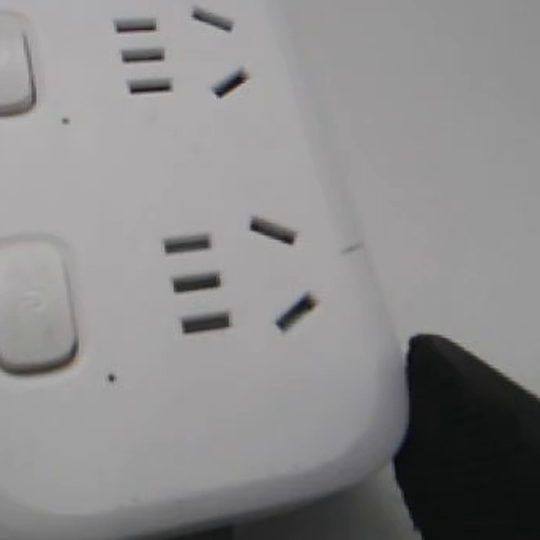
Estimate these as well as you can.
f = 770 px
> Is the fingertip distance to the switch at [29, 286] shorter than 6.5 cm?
Yes
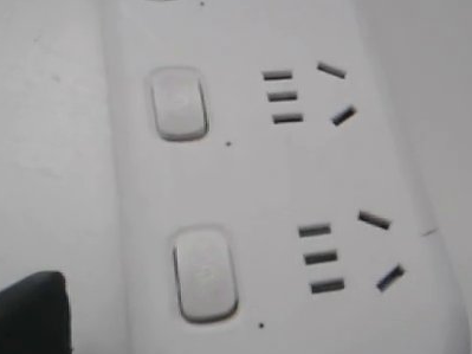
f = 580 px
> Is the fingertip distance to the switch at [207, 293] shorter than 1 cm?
No
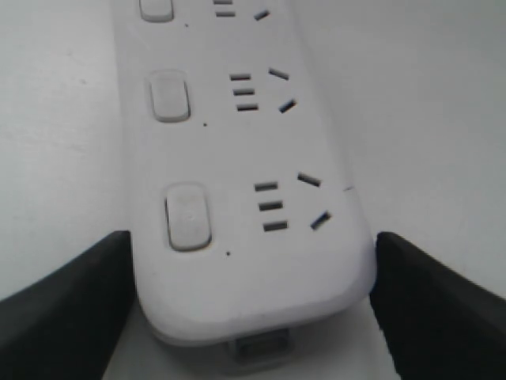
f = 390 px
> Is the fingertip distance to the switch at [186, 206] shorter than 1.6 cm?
No
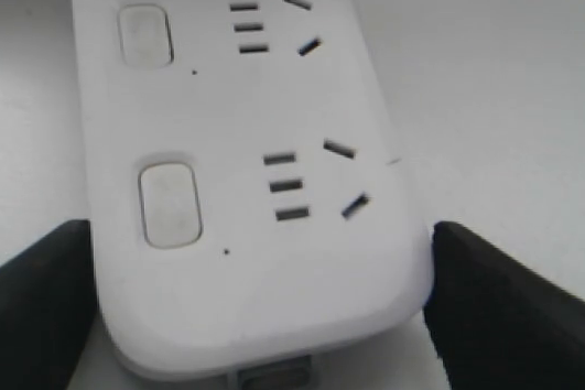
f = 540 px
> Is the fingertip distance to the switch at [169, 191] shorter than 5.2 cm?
Yes
